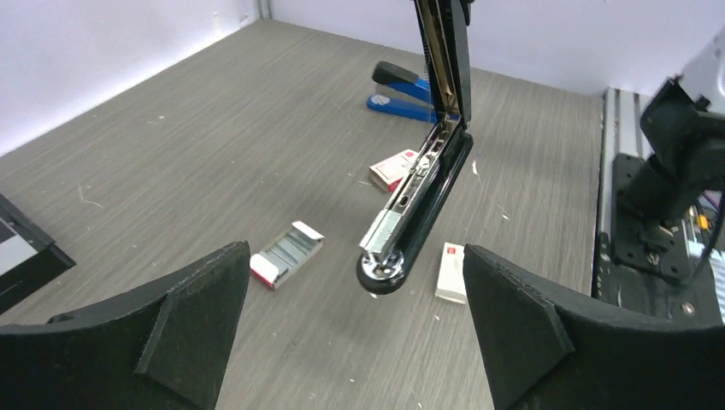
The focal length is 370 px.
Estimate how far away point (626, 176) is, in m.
0.47
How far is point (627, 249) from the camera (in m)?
0.39
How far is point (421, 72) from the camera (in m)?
0.66
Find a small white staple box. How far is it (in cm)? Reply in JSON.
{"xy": [451, 286], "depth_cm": 34.2}
